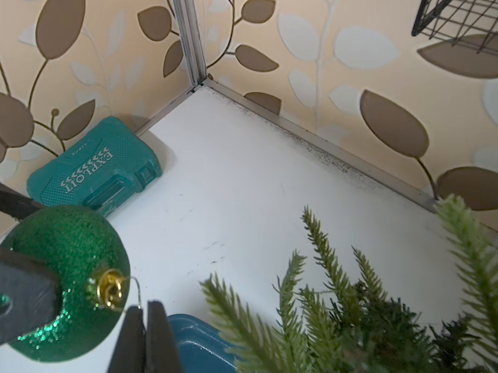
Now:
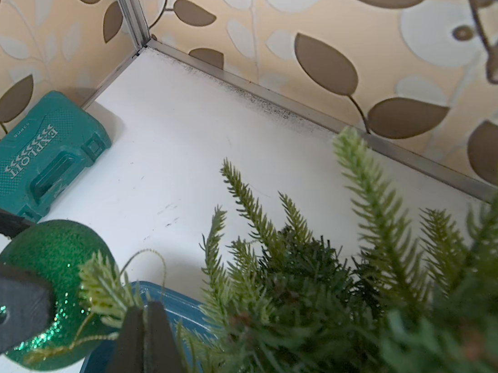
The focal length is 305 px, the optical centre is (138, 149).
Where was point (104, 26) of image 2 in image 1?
[165, 62]
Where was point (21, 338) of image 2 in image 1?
moved
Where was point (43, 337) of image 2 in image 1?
moved
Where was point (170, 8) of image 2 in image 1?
[231, 52]
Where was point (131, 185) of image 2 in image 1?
[178, 216]
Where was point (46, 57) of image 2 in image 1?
[109, 85]
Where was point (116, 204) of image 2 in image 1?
[162, 233]
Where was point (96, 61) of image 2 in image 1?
[153, 92]
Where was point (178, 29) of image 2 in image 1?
[237, 72]
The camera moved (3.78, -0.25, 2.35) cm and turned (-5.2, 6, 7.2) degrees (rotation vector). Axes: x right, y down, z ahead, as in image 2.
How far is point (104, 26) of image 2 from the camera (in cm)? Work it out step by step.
Same point in image 1: (165, 62)
Lens distortion: small, but non-square pixels can throw off triangulation
Depth ≈ 70.2 cm
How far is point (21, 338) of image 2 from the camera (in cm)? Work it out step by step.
Same point in image 1: it moved, so can't triangulate
Depth ≈ 10.6 cm
